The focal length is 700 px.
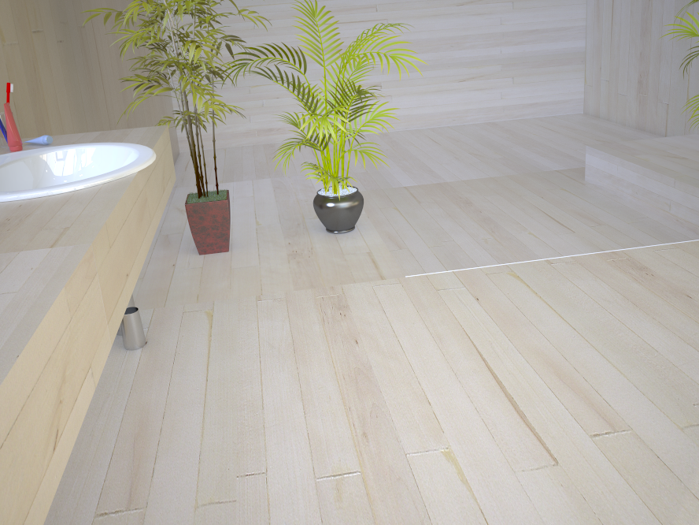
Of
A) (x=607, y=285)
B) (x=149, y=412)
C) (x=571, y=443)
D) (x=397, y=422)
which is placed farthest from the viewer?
(x=607, y=285)

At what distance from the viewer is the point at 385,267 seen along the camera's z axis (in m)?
3.04

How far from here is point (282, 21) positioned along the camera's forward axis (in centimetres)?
709

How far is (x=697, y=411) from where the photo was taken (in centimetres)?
188

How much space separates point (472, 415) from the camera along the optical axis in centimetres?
194

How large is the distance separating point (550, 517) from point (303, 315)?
129 cm

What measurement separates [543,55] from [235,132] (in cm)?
350

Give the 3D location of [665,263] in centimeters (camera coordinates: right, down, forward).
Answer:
(129, 0, 285)

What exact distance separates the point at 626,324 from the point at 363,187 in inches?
129

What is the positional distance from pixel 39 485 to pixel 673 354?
194cm

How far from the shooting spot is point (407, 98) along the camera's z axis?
24.8 feet

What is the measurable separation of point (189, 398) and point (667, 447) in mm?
1330

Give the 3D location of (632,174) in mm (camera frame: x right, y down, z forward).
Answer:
(1834, -569, 4481)

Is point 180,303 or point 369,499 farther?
point 180,303

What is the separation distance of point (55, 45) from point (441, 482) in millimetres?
2436

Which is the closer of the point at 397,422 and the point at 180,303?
the point at 397,422

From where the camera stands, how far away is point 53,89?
2864 millimetres

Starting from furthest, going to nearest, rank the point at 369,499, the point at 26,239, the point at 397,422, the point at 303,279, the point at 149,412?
the point at 303,279, the point at 149,412, the point at 397,422, the point at 369,499, the point at 26,239

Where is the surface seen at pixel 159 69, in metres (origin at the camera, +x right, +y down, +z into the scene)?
(-0.87, -0.88, 3.15)

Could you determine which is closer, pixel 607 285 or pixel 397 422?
pixel 397 422

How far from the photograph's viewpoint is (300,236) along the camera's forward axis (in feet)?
11.6

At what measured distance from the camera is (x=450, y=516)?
5.17ft

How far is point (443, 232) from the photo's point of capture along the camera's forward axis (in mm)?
4247
